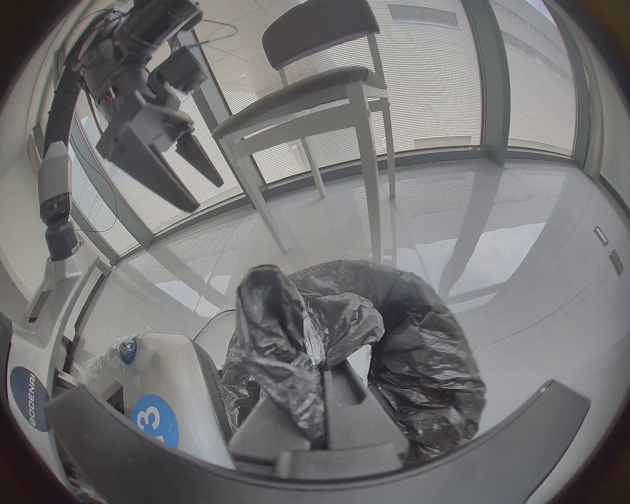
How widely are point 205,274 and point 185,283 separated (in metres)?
0.141

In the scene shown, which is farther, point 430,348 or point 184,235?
point 184,235

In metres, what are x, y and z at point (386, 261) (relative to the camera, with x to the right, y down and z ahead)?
(0.208, 0.025, 0.469)

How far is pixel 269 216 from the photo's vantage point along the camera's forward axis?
526 millimetres

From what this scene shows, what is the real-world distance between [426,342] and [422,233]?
47.2 cm

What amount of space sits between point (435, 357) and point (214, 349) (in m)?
0.545

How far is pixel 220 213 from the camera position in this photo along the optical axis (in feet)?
3.593

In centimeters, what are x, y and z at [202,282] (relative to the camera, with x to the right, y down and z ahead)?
(-49.0, 13.2, 65.8)

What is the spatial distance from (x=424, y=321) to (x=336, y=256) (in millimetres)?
418

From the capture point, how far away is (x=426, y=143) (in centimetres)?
76.2

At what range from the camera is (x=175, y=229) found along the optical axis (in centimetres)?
120.2

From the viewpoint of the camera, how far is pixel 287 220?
2.505 feet

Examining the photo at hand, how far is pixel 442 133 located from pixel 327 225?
0.896 metres

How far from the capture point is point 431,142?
2.472 feet

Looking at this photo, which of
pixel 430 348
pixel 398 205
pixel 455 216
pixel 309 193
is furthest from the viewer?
pixel 309 193

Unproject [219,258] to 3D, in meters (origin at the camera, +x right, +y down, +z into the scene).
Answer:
(-0.453, 0.029, 0.740)

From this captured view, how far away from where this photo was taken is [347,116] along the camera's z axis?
22.1cm

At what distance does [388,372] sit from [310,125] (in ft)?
1.211

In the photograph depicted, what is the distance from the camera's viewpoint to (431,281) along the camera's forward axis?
37.6 centimetres

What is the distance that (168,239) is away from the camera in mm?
1212

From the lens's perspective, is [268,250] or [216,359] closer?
[216,359]

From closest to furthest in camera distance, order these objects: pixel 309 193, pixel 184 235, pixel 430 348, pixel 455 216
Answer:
1. pixel 430 348
2. pixel 455 216
3. pixel 309 193
4. pixel 184 235

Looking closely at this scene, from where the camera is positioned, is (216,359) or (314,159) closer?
(216,359)
